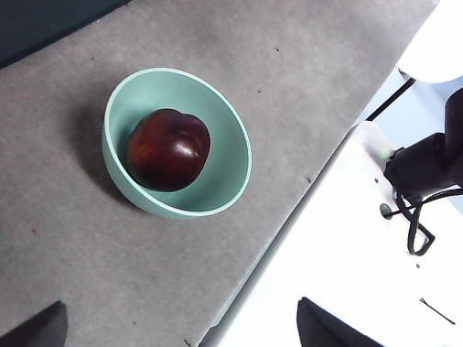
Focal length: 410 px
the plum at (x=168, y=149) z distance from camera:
12 inches
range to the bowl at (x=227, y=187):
13 inches
